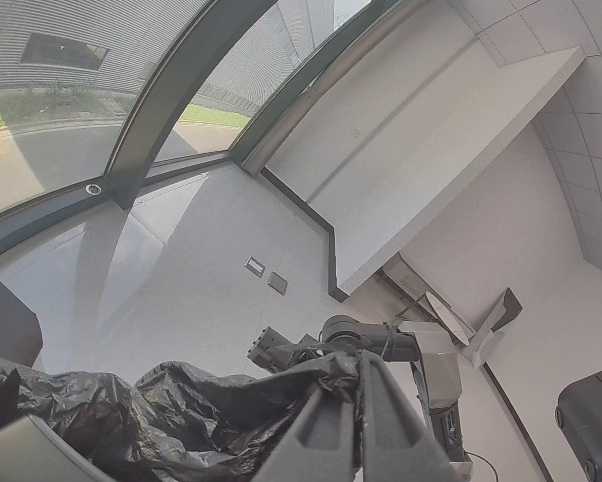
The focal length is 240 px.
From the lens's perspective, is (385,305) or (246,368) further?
(385,305)

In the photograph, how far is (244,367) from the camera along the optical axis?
87.4cm

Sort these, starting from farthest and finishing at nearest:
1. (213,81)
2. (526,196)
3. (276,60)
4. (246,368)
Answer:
(526,196) > (276,60) > (213,81) > (246,368)

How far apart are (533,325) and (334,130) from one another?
4.535m

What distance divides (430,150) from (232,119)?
1.756 metres

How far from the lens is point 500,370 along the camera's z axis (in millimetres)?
2891

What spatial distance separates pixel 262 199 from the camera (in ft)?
7.063

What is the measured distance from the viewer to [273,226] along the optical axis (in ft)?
6.356

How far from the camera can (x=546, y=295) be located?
2.646m

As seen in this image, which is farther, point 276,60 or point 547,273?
point 547,273

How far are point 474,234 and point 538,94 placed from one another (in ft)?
6.382

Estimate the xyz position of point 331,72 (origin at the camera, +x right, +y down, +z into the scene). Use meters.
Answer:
(0.216, -1.538, 1.866)

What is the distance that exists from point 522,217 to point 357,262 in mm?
2687

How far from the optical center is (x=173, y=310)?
84.6 cm

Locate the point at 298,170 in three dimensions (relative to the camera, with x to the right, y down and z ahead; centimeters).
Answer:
(-4.7, -78.1, 258.5)

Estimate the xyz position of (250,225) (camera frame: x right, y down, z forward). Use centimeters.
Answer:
(-36.0, -11.1, 170.9)

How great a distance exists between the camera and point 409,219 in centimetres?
148.2

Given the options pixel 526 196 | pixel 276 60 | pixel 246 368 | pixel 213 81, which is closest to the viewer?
pixel 246 368

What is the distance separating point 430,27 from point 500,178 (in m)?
2.020

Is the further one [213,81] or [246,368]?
[213,81]

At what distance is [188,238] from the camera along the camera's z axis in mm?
1175

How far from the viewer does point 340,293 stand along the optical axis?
1.741 m

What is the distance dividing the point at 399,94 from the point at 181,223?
2.368 m
